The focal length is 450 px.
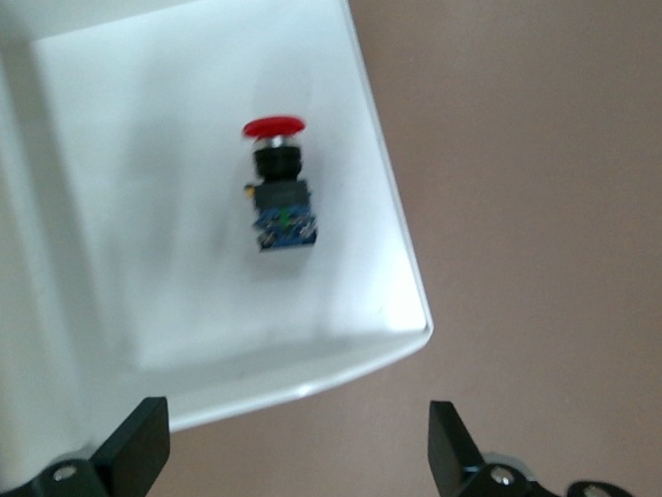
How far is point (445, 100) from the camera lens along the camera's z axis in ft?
1.401

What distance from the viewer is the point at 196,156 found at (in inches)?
12.02

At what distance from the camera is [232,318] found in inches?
11.87

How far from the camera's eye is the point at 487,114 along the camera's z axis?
42.5 cm

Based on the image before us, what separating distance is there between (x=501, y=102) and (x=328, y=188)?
228mm

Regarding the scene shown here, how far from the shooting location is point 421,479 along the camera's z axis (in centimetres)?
42.4

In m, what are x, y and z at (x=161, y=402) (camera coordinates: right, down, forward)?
(-0.056, 0.051, 0.145)

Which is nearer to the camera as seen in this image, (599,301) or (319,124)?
(319,124)

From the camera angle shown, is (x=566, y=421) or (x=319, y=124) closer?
(x=319, y=124)

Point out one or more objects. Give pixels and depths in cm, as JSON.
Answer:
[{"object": "drawer floor", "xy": [134, 226], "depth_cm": 30.3}, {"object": "button", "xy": [277, 184], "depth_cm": 27.5}]

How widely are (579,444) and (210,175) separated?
414mm

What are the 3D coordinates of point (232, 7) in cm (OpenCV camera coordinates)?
(-7.0, -17.0, 31.1)

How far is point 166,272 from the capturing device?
302mm

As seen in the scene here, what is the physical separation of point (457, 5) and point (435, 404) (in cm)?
41.5

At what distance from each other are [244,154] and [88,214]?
0.115 m

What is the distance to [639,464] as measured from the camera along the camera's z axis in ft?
1.361

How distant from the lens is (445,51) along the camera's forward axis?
0.428 metres
